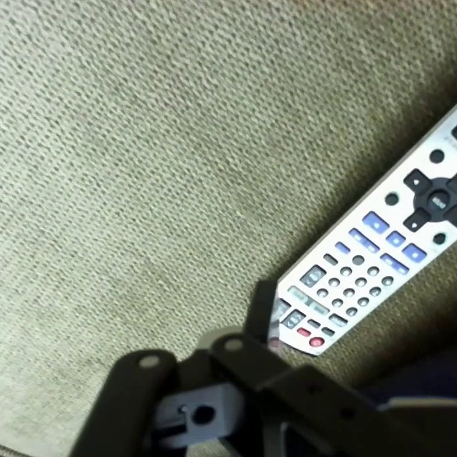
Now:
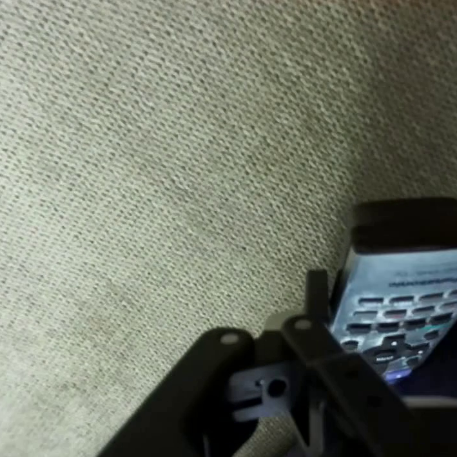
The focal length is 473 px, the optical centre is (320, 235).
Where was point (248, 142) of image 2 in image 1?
[311, 128]
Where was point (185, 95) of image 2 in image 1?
[252, 74]
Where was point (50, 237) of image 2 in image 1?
[89, 213]
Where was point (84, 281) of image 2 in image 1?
[120, 259]
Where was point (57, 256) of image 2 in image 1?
[95, 232]
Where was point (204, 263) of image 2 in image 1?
[249, 245]
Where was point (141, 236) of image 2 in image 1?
[187, 216]
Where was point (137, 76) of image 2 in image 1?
[204, 51]
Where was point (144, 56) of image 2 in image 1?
[213, 30]
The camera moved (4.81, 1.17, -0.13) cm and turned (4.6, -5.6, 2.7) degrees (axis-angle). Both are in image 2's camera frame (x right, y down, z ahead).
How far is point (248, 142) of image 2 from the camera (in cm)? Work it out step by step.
Same point in image 1: (311, 128)
Lens distortion: small
With the camera's turn undone = (311, 128) rotated by (-4.6, 5.6, -2.7) degrees = (353, 167)
Parallax in x = 353 - 248 = 105 px
Pixels from centre = 353 - 320 = 33 px
Depth = (focal length * move right - pixels from centre * move ahead) / parallax = (473 * 4.81 - 33 * (-0.13)) / 105 = (2275.13 - (-4.29)) / 105 = 2279.42 / 105 = 21.7 cm
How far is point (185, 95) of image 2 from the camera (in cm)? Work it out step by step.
Same point in image 1: (252, 74)
Lens distortion: small
With the camera's turn undone = (252, 74) rotated by (-4.6, 5.6, -2.7) degrees = (293, 119)
Parallax in x = 293 - 185 = 108 px
Pixels from centre = 293 - 320 = -27 px
Depth = (focal length * move right - pixels from centre * move ahead) / parallax = (473 * 4.81 - (-27) * (-0.13)) / 108 = (2275.13 - 3.51) / 108 = 2271.62 / 108 = 21.0 cm
